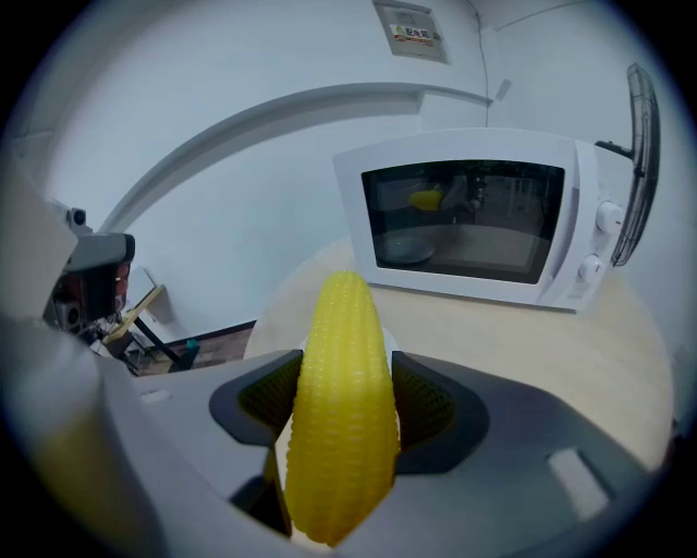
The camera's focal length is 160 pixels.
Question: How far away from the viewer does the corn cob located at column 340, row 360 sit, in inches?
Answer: 2.9 inches

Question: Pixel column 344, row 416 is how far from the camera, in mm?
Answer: 54 millimetres

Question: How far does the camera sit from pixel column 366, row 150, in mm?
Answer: 195 millimetres

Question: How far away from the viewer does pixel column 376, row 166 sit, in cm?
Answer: 20.3 centimetres

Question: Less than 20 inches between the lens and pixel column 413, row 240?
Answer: yes

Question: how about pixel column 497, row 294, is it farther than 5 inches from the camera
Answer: yes

